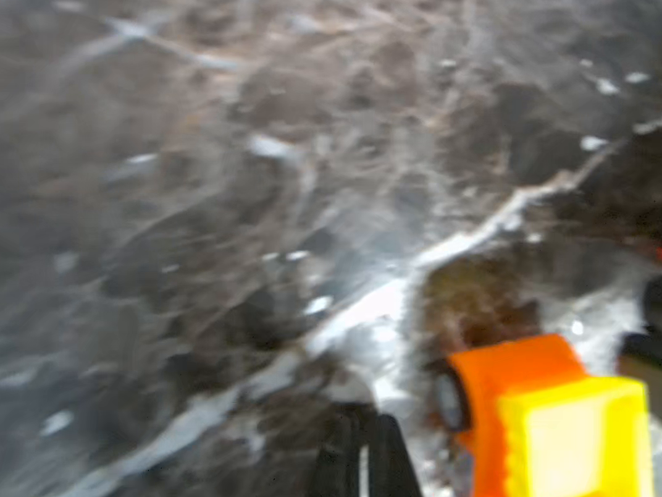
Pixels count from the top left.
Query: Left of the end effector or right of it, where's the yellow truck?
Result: Right.
